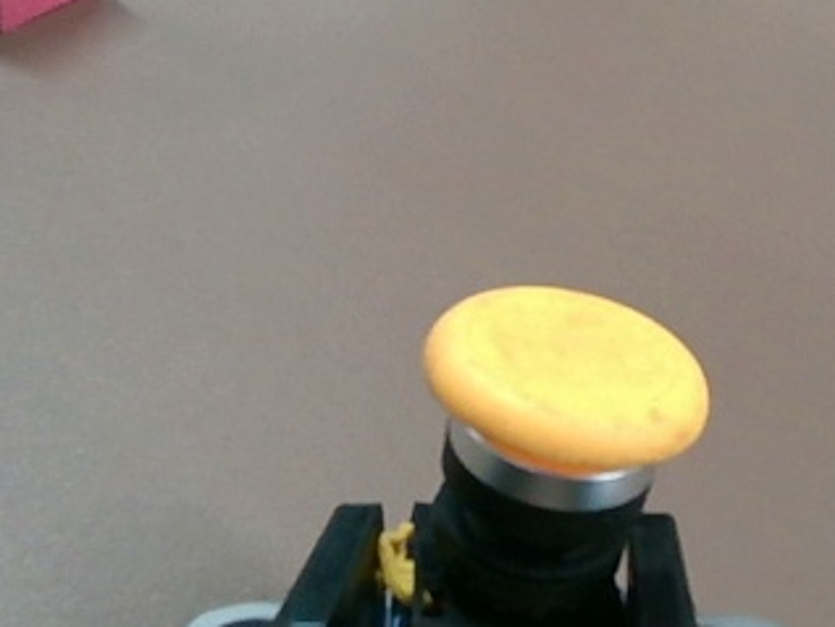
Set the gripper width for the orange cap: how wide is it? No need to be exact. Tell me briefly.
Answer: Somewhere near 4 cm.
